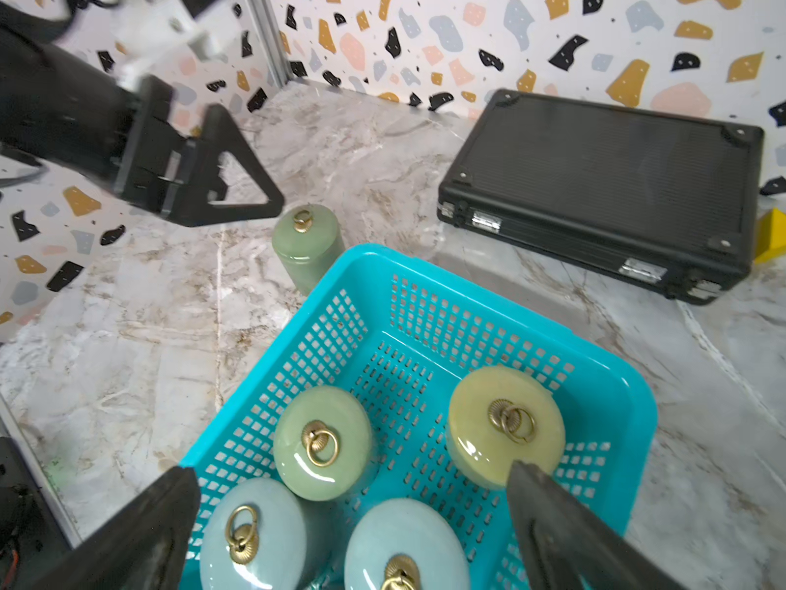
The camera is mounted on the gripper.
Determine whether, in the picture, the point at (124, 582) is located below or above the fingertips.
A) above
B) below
B
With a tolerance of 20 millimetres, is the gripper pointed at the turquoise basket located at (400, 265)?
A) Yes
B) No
B
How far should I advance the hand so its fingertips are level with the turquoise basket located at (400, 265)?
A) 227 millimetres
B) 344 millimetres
A
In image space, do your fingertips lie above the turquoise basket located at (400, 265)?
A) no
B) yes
A
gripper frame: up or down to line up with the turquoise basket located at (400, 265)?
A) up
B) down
B
